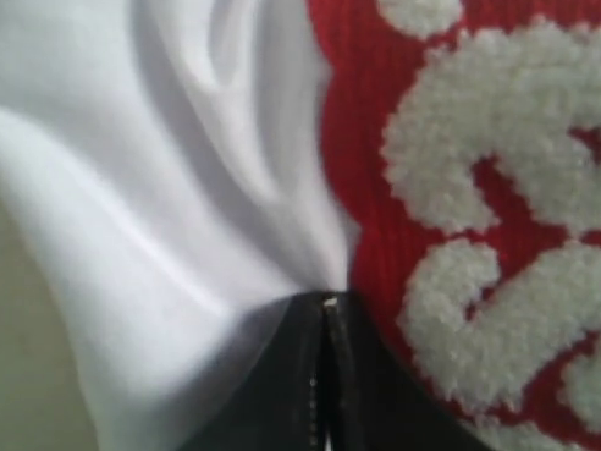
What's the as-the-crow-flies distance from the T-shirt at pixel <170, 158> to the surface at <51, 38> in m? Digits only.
0.027

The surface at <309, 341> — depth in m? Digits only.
0.097

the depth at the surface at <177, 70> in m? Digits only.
0.103

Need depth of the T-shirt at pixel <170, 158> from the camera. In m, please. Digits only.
0.105

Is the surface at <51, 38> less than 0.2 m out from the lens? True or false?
True.

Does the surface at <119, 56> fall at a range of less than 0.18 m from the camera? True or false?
True.

